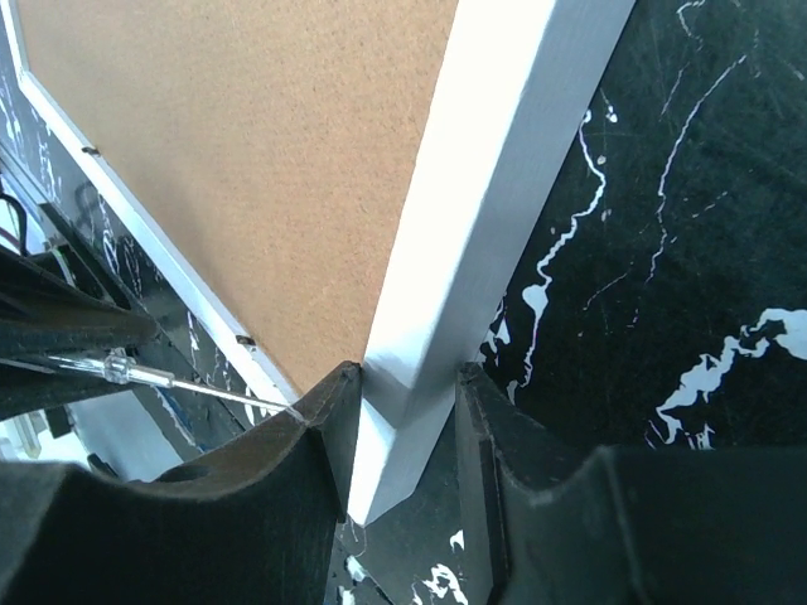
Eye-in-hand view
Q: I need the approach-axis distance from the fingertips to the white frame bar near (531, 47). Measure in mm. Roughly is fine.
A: Approx. 9 mm
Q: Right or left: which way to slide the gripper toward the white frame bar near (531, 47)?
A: Right
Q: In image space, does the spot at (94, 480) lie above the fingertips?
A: No
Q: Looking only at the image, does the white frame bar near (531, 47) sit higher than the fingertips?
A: Yes
